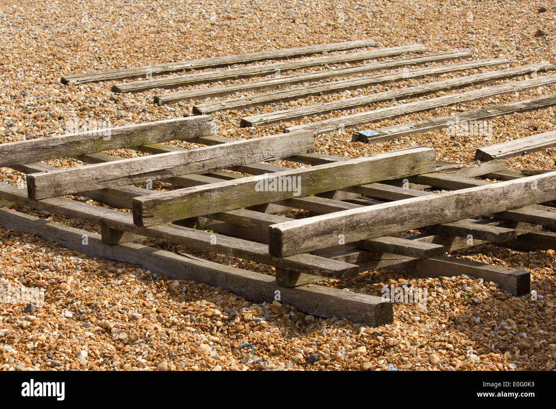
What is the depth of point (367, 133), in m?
8.344
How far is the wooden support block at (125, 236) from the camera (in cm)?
553.5
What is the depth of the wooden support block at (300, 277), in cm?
463.7
